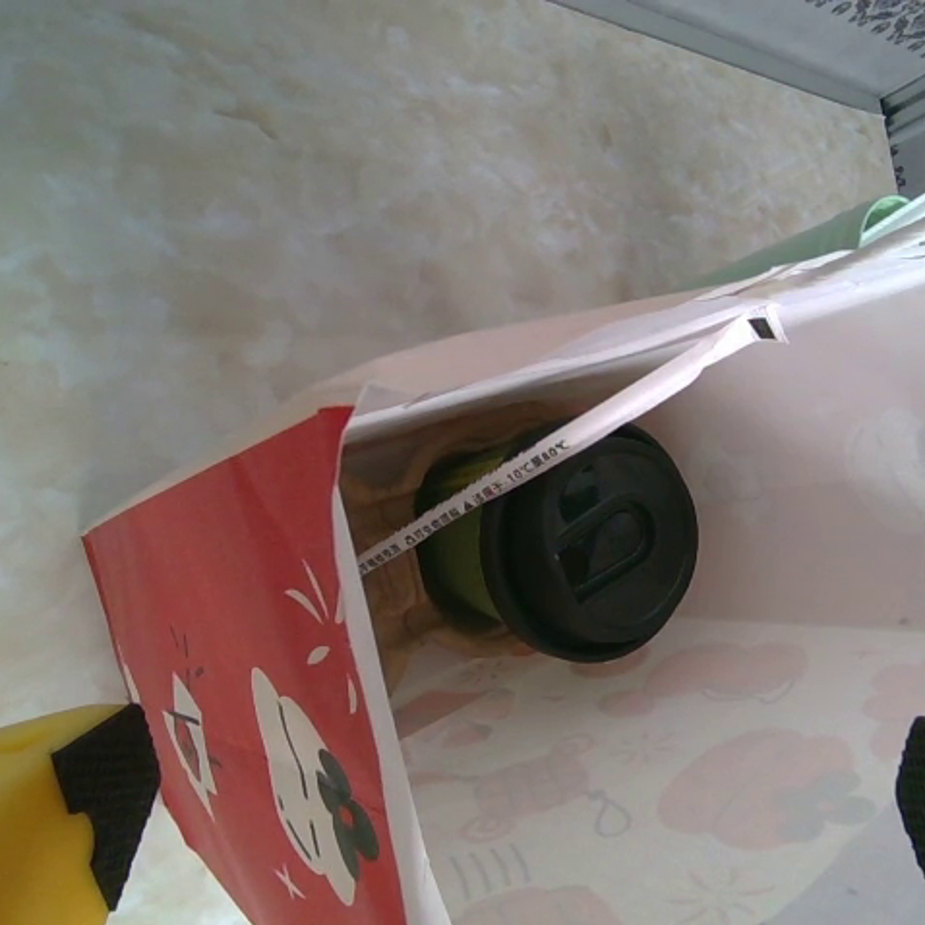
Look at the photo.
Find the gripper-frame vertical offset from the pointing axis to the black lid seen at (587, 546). It's 0.064 m down in the gripper's frame.
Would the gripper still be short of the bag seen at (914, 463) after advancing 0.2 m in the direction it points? No.
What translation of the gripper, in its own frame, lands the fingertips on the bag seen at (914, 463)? It's 0.120 m to the right, 0.029 m down and 0.144 m forward.
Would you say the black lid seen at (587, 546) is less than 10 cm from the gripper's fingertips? No.
